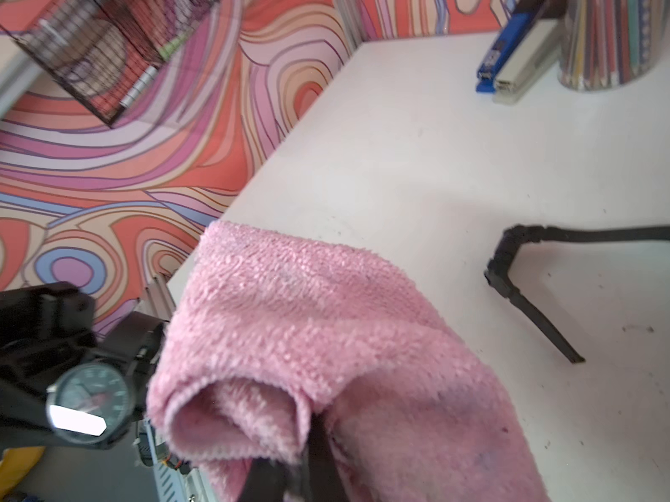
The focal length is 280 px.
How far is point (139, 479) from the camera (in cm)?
41.9
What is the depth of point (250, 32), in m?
0.586
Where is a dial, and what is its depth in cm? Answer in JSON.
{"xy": [90, 401], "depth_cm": 16.5}
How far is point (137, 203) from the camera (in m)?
0.598
